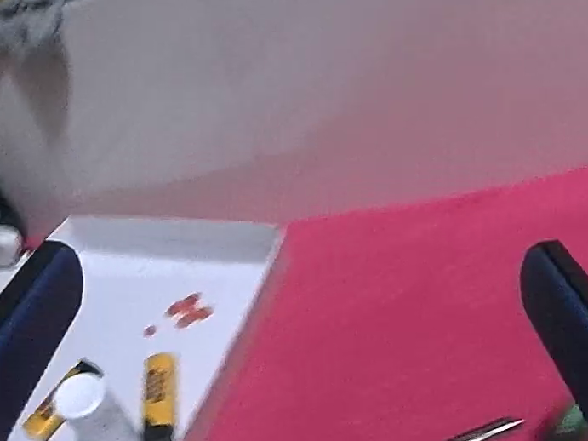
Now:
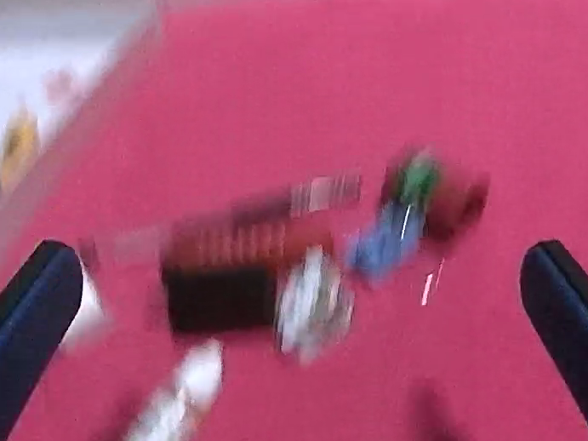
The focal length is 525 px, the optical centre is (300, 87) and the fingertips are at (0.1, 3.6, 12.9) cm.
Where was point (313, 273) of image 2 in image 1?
out of view
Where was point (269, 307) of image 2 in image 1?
out of view
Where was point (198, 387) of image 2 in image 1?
out of view
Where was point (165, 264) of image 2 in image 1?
out of view
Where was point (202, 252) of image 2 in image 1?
out of view
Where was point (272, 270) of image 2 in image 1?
out of view
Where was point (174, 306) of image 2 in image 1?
out of view
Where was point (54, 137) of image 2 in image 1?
[209, 386]
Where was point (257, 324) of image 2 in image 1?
out of view
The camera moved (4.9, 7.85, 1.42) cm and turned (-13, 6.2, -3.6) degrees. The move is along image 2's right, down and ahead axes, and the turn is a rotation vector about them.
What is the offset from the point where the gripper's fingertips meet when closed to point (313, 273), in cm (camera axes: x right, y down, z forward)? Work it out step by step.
In image 1: out of view, so can't triangulate
Depth by eye ≈ 20.0 cm
Right of the camera ≈ 0.5 cm
Down from the camera ≈ 7.4 cm
Offset = (right, down, depth) - fingertips = (0.5, 7.4, 20.0) - (0.1, 3.6, 12.9) = (0.4, 3.8, 7.1) cm
Would the fingertips close on that exact spot? no
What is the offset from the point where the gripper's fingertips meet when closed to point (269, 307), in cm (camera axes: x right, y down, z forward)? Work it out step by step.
In image 1: out of view, so can't triangulate
Depth by eye ≈ 18.6 cm
Right of the camera ≈ -1.2 cm
Down from the camera ≈ 8.3 cm
Offset = (right, down, depth) - fingertips = (-1.2, 8.3, 18.6) - (0.1, 3.6, 12.9) = (-1.3, 4.7, 5.7) cm
Would the fingertips close on that exact spot? no
